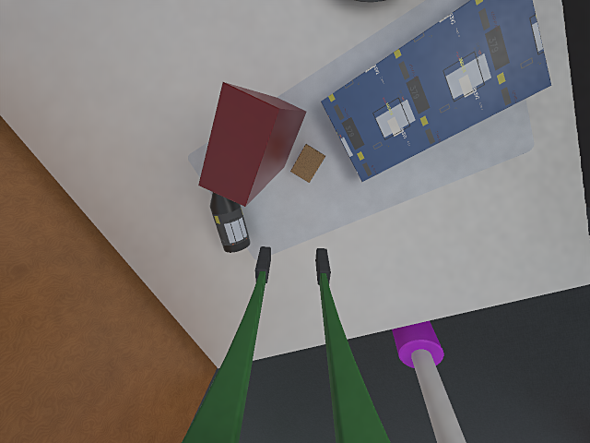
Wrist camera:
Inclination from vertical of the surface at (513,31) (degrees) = 90
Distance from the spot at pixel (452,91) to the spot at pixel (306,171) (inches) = 9
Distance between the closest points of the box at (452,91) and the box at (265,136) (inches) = 1
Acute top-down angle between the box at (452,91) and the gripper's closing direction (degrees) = 33
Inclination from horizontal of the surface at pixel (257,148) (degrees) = 0
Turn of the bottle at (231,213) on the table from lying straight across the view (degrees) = 80
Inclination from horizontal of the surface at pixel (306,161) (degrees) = 0
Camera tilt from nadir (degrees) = 26
